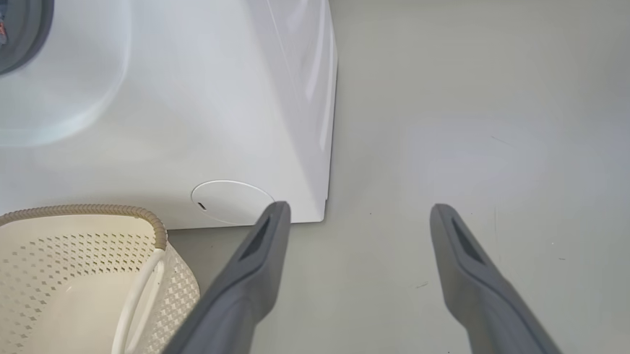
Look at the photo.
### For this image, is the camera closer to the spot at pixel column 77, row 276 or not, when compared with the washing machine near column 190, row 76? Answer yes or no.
No

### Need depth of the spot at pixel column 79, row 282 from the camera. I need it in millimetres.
543

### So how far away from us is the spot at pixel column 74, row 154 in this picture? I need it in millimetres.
409

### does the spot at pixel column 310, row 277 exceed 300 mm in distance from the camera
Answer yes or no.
Yes

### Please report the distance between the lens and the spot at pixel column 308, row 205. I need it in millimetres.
462

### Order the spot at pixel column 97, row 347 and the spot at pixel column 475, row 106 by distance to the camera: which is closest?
spot at pixel column 97, row 347

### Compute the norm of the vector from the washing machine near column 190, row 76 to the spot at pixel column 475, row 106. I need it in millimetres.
484

